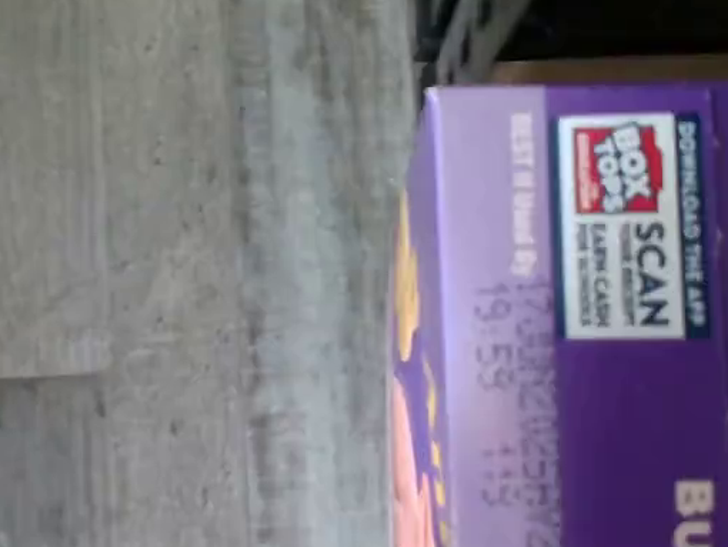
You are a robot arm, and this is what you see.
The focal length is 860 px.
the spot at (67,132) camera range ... 0.386m.
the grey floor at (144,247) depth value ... 0.385m.
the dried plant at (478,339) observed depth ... No dried plant in this image.
